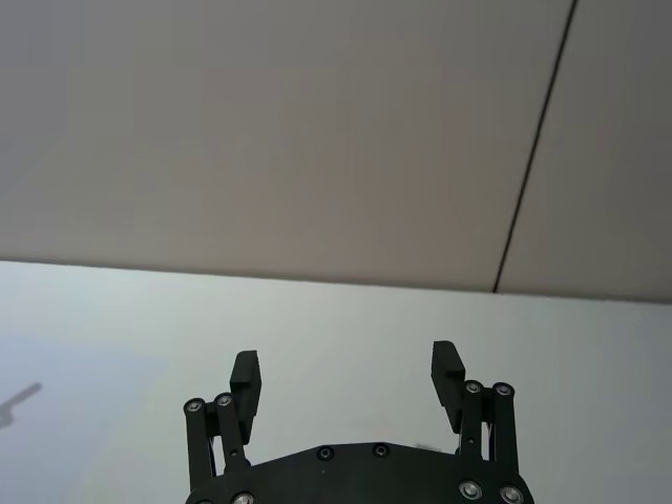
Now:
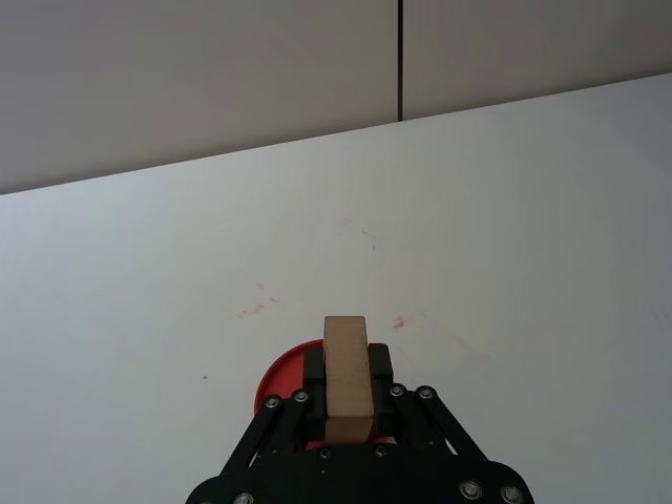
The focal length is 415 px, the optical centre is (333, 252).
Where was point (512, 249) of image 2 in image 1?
[571, 436]
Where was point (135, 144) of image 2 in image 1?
[292, 263]
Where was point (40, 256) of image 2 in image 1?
[214, 333]
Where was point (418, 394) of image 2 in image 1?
on the gripper
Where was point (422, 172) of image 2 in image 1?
[506, 346]
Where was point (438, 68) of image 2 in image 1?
[534, 264]
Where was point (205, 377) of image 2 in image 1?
hidden
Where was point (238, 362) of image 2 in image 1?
hidden
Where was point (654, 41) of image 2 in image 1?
out of view
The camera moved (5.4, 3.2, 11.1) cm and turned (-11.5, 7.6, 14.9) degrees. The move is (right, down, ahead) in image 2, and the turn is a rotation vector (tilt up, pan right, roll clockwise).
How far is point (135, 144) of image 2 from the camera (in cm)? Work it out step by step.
Match in image 1: (292, 263)
Lens distortion: small
With the camera's turn undone = (292, 263) rotated by (11.5, -7.6, -14.9) degrees = (228, 197)
Disparity in x = 228 - 135 = 93 px
Pixels from centre = 228 - 333 = -105 px
Depth = (focal length × move right - pixels from centre × move ahead) / disparity = (415 × 5.4 - (-105) × 11.1) / 93 = (2241 - (-1165.5)) / 93 = 3406.5 / 93 = 36.6 cm
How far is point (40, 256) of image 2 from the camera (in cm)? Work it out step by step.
Match in image 1: (214, 333)
Lens distortion: small
With the camera's turn undone = (214, 333) rotated by (11.5, -7.6, -14.9) degrees = (171, 287)
Disparity in x = 171 - 40 = 131 px
Pixels from centre = 171 - 333 = -162 px
Depth = (focal length × move right - pixels from centre × move ahead) / disparity = (415 × 5.4 - (-162) × 11.1) / 131 = (2241 - (-1798.2)) / 131 = 4039.2 / 131 = 30.8 cm
